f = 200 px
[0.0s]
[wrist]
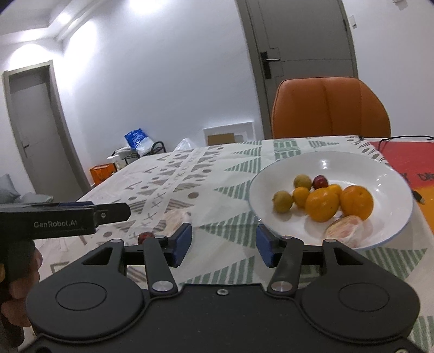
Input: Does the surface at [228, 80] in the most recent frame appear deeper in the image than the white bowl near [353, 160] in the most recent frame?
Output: yes
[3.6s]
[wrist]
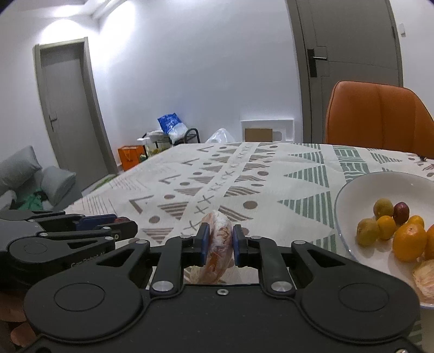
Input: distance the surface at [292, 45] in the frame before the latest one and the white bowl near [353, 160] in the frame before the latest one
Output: Straight line: 148 cm.
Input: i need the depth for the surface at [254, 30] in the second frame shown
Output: Roughly 129 cm.
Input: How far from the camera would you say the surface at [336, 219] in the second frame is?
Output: Its depth is about 16 cm.
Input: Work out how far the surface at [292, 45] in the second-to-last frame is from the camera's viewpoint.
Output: Close to 127 cm.
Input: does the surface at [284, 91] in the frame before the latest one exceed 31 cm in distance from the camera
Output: yes
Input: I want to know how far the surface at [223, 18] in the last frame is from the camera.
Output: Approximately 132 cm.
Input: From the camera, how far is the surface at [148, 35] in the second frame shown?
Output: 164 cm or so.
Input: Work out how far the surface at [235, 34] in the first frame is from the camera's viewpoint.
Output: It's 134 cm away.
